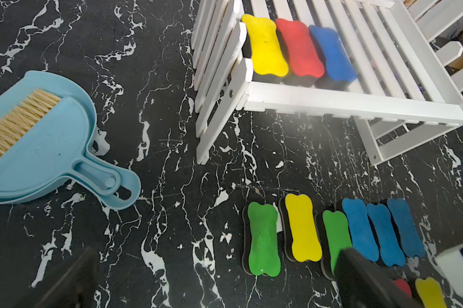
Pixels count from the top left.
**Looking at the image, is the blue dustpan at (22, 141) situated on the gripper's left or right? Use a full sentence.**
To bring the tool in line with the blue dustpan at (22, 141), nudge it left.

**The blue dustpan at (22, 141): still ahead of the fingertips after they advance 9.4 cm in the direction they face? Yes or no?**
yes

